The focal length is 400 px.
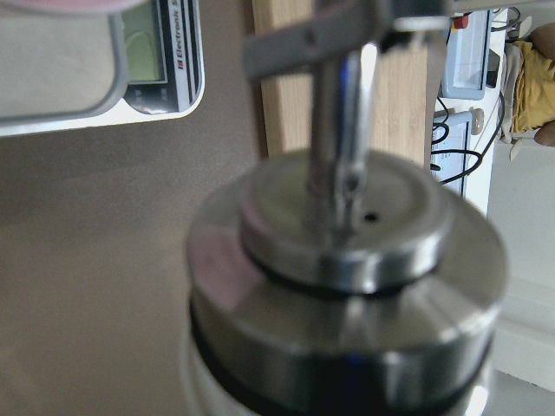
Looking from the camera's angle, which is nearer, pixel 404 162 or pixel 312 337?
pixel 312 337

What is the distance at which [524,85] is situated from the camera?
1.627 metres

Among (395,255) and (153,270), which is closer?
(395,255)

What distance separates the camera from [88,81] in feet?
0.521

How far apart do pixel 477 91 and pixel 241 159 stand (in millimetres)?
714

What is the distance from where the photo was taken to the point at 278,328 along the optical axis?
10.6 cm

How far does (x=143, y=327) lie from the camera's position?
24.1cm

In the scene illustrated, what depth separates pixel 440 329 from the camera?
4.28 inches

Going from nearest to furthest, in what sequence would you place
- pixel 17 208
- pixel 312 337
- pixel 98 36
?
pixel 312 337 < pixel 98 36 < pixel 17 208

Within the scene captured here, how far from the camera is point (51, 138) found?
0.609 ft

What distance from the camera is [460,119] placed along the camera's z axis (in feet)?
2.583

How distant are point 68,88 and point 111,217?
0.262 ft

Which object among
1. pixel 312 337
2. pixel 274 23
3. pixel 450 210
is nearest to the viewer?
pixel 312 337

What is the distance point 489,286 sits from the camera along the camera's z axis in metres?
0.123

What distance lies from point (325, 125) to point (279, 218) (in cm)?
3.1

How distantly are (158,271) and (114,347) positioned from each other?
0.048 m

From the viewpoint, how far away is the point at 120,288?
0.225 m

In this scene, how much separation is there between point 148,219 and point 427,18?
183 mm

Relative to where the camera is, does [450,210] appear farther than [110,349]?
No

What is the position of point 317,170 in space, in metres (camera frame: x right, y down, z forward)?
(0.012, -0.011, 0.122)

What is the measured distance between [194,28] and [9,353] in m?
0.183

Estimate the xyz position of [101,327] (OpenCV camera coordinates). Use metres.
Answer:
(-0.098, 0.067, 0.221)

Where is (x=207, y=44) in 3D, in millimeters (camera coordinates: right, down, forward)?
(-42, -97, 240)
